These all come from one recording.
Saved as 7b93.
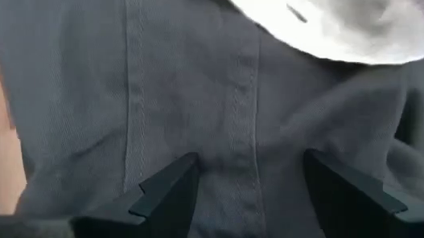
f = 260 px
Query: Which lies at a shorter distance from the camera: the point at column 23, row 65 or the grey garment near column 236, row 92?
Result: The grey garment near column 236, row 92.
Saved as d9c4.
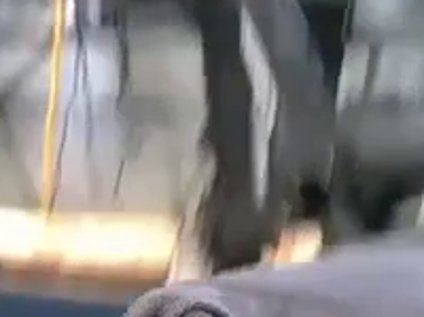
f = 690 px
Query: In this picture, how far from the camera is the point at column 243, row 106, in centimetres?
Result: 65.9 centimetres.
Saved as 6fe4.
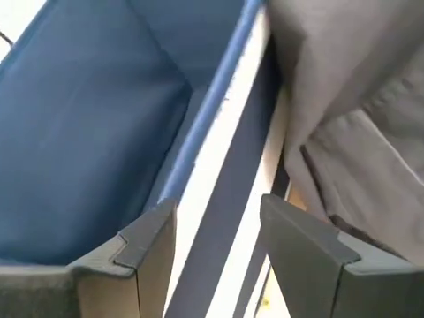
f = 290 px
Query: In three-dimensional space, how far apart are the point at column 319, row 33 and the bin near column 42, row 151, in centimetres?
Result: 30.7 centimetres.
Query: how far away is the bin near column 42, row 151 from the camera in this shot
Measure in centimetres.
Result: 32.1 centimetres.
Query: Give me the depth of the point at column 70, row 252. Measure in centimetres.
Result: 33.0 centimetres.
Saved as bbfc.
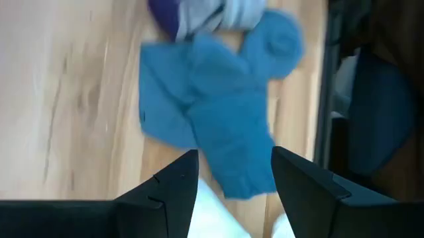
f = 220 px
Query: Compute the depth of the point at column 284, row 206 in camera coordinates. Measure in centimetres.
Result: 8.9 centimetres.
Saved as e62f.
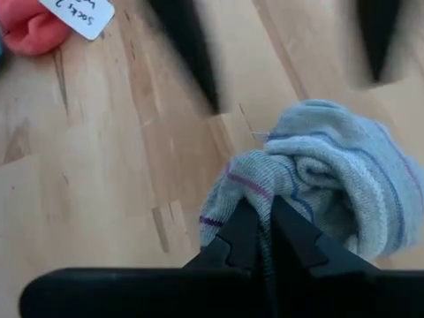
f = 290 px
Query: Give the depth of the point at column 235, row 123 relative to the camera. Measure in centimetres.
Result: 17.9 centimetres.
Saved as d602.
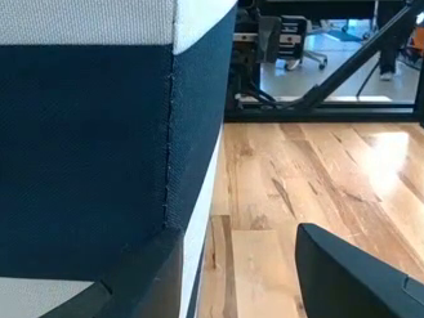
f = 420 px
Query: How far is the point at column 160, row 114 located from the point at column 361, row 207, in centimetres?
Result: 38.7 centimetres.
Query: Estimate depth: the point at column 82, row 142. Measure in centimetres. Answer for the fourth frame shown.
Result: 18.9 centimetres.
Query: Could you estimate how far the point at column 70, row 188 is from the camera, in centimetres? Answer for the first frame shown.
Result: 11.9 centimetres.
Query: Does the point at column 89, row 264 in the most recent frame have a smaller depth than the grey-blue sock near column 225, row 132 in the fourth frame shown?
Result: Yep.
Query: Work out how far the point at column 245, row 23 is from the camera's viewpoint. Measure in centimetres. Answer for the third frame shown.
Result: 16.3 centimetres.
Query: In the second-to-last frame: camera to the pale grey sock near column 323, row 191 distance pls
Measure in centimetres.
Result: 10.8 centimetres.
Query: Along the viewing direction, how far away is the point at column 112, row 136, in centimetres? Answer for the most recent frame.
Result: 9.7 centimetres.
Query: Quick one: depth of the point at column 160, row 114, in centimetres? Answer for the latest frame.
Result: 9.5 centimetres.
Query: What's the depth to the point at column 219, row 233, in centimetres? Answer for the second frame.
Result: 73.5 centimetres.
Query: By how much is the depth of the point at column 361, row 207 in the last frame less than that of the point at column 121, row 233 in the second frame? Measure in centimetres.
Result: 53.4 centimetres.
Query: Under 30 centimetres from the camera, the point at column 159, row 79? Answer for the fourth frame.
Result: Yep.
